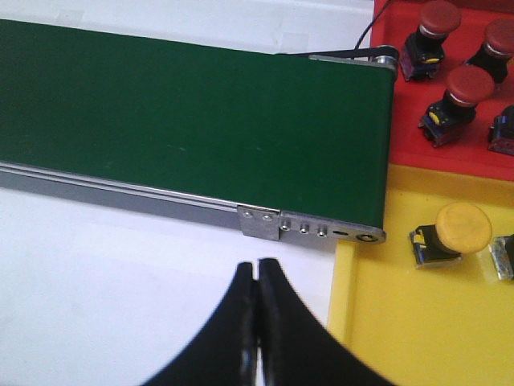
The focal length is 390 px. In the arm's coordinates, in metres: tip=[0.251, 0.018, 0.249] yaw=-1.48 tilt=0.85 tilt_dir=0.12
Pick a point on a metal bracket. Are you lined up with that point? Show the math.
Metal bracket: at (259, 221)
Where the gripper would land, going straight down: (272, 359)
Offset right in the picture ≈ -0.007 m
Offset up in the picture ≈ 0.098 m
Picture right, in the arm's axes = (cos(yaw), sin(yaw)) = (cos(-1.48), sin(-1.48)) = (0.091, -0.996)
Picture up, in the arm's axes = (-sin(yaw), cos(yaw)) = (0.996, 0.091)
Move = offset right × picture right + offset up × picture up = -0.007 × (0.091, -0.996) + 0.098 × (0.996, 0.091) = (0.097, 0.016) m
Goal = tip + move = (0.251, 0.018) + (0.097, 0.016) = (0.348, 0.034) m
Distance to move = √(0.097² + 0.016²) = 0.098 m
Lined up (within 0.02 m)? 0.098 ≥ 0.02, so no
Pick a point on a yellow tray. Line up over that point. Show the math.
Yellow tray: at (436, 326)
Where the gripper would land, going straight down: (272, 359)
Offset right in the picture ≈ 0.135 m
Offset up in the picture ≈ 0.023 m
Picture right, in the arm's axes = (cos(yaw), sin(yaw)) = (cos(-1.48), sin(-1.48)) = (0.091, -0.996)
Picture up, in the arm's axes = (-sin(yaw), cos(yaw)) = (0.996, 0.091)
Move = offset right × picture right + offset up × picture up = 0.135 × (0.091, -0.996) + 0.023 × (0.996, 0.091) = (0.035, -0.132) m
Goal = tip + move = (0.251, 0.018) + (0.035, -0.132) = (0.286, -0.114) m
Distance to move = √(0.035² + (-0.132)²) = 0.137 m
Lined up to begin with (within 0.02 m)? 0.137 ≥ 0.02, so no
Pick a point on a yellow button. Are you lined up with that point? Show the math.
Yellow button: at (463, 227)
Where the gripper would land, going straight down: (272, 359)
Offset right in the picture ≈ 0.138 m
Offset up in the picture ≈ 0.078 m
Picture right, in the arm's axes = (cos(yaw), sin(yaw)) = (cos(-1.48), sin(-1.48)) = (0.091, -0.996)
Picture up, in the arm's axes = (-sin(yaw), cos(yaw)) = (0.996, 0.091)
Move = offset right × picture right + offset up × picture up = 0.138 × (0.091, -0.996) + 0.078 × (0.996, 0.091) = (0.090, -0.130) m
Goal = tip + move = (0.251, 0.018) + (0.090, -0.130) = (0.341, -0.112) m
Distance to move = √(0.090² + (-0.130)²) = 0.158 m
Lined up (within 0.02 m)? 0.158 ≥ 0.02, so no
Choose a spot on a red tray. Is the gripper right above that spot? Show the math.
Red tray: at (467, 156)
Where the gripper would land, going straight down: (272, 359)
Offset right in the picture ≈ 0.194 m
Offset up in the picture ≈ 0.176 m
Picture right, in the arm's axes = (cos(yaw), sin(yaw)) = (cos(-1.48), sin(-1.48)) = (0.091, -0.996)
Picture up, in the arm's axes = (-sin(yaw), cos(yaw)) = (0.996, 0.091)
Move = offset right × picture right + offset up × picture up = 0.194 × (0.091, -0.996) + 0.176 × (0.996, 0.091) = (0.193, -0.177) m
Goal = tip + move = (0.251, 0.018) + (0.193, -0.177) = (0.444, -0.159) m
Distance to move = √(0.193² + (-0.177)²) = 0.262 m
Lined up (within 0.02 m)? 0.262 ≥ 0.02, so no
